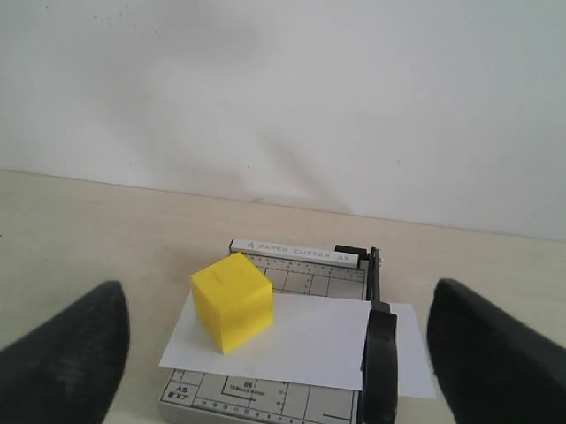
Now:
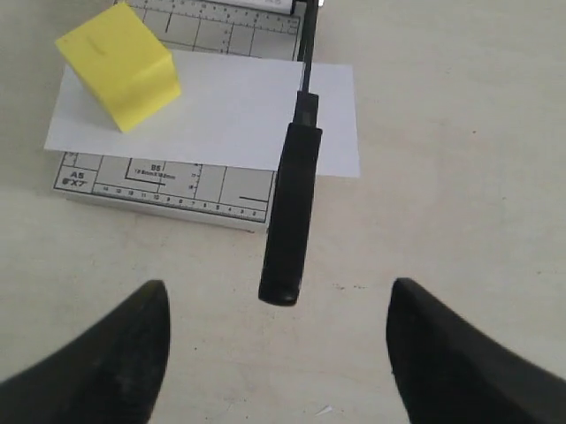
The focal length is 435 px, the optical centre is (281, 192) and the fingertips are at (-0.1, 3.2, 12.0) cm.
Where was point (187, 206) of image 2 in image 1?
[275, 421]
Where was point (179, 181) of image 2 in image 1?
[268, 397]
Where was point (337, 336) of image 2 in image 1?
out of view
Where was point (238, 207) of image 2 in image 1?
[322, 423]
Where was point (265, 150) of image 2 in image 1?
[343, 369]
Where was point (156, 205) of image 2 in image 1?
[247, 419]
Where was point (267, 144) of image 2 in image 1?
[344, 364]
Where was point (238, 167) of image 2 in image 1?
[321, 386]
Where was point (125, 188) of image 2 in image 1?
[220, 402]
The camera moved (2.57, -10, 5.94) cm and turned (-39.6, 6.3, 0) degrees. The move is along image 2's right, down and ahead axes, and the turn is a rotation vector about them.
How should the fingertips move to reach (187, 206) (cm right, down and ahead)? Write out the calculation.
In image 1: (275, 421)
Lens distortion: small
Without the rotation = (275, 421) rotated by (39.6, -6.3, 0) degrees = (228, 101)
Disparity in y = 101 - 206 = -105 px
Pixels from centre = 101 - 192 = -91 px
Depth = (focal length * move down - pixels from centre * move ahead) / disparity = (435 * (-10) - (-91) * 5.94) / (-105) = (-4350 - (-540.54)) / (-105) = -3809.46 / (-105) = 36.3 cm
Right of the camera = (x - centre x) * depth / focal length = (187 - 281) * 36.3 / 435 = -7.8 cm
Down from the camera = (y - centre y) * depth / focal length = (206 - 192) * 36.3 / 435 = 1.2 cm
Offset = (right, down, depth) - fingertips = (-7.8, 1.2, 36.3) - (-0.1, 3.2, 12.0) = (-7.7, -2.0, 24.3) cm
Between the fingers? no
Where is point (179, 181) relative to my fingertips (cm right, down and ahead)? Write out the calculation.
In image 1: (268, 397)
Lens distortion: small
Without the rotation = (268, 397) rotated by (39.6, -6.3, 0) degrees = (220, 81)
Disparity in y = 81 - 181 = -100 px
Pixels from centre = 81 - 192 = -111 px
Depth = (focal length * move down - pixels from centre * move ahead) / disparity = (435 * (-10) - (-111) * 5.94) / (-100) = (-4350 - (-659.34)) / (-100) = -3690.66 / (-100) = 36.9 cm
Right of the camera = (x - centre x) * depth / focal length = (179 - 281) * 36.9 / 435 = -8.7 cm
Down from the camera = (y - centre y) * depth / focal length = (181 - 192) * 36.9 / 435 = -0.9 cm
Offset = (right, down, depth) - fingertips = (-8.7, -0.9, 36.9) - (-0.1, 3.2, 12.0) = (-8.6, -4.1, 24.9) cm
Between the fingers? no
